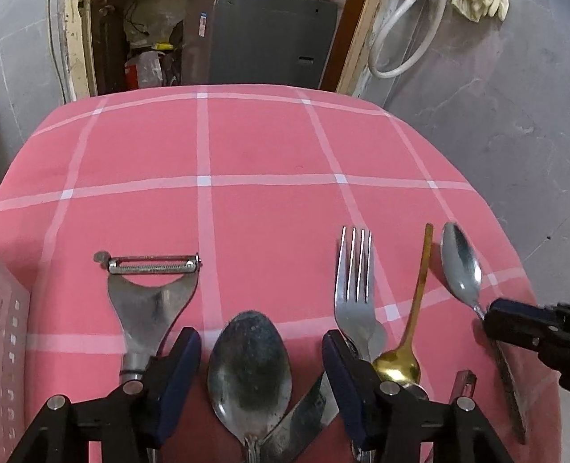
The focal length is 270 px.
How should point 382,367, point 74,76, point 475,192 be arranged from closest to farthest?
point 382,367
point 475,192
point 74,76

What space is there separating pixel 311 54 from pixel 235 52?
308mm

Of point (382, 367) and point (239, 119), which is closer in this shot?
point (382, 367)

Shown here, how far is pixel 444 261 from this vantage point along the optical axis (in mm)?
159

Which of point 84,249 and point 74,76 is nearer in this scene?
point 84,249

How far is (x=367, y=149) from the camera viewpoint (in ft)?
0.776

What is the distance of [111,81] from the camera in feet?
3.157

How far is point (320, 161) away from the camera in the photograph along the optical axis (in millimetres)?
211

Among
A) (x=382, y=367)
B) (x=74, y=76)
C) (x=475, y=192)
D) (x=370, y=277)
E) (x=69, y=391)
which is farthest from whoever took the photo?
(x=74, y=76)

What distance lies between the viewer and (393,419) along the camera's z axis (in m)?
0.058

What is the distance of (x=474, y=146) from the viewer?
517 millimetres

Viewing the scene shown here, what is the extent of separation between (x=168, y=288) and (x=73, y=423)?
8.5cm

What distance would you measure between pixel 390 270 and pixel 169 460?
16.0 centimetres

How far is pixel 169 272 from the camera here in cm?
13.1

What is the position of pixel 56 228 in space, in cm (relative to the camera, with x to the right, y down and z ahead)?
(-14.2, -0.7, 12.9)

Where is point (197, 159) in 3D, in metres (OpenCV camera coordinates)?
(-0.061, -0.052, 0.184)

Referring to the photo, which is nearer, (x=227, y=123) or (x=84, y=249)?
(x=84, y=249)

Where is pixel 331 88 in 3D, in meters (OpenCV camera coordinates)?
(0.151, -0.449, 0.767)

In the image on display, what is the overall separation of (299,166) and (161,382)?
170mm

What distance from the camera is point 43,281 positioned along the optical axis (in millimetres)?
107

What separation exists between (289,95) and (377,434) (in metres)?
0.283

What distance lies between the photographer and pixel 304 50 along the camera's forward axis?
36.09 inches

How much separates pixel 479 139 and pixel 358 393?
0.673 meters
